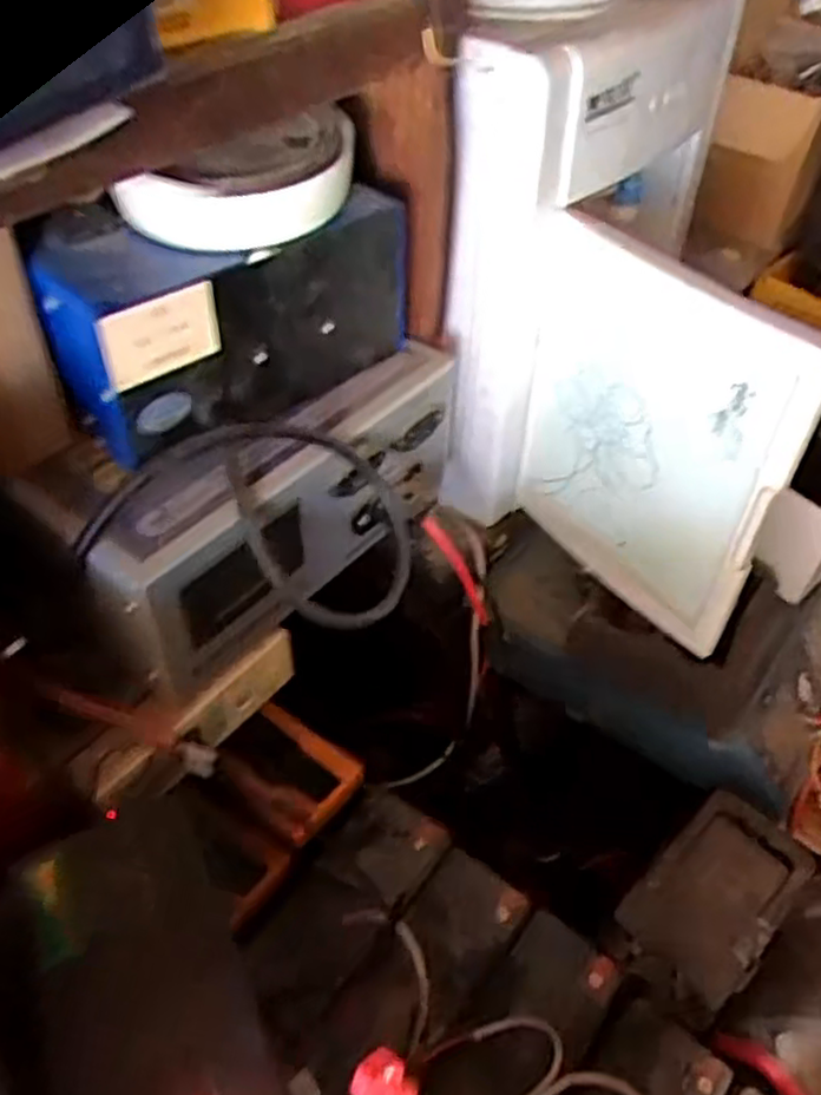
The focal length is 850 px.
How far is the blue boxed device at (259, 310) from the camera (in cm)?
47.4
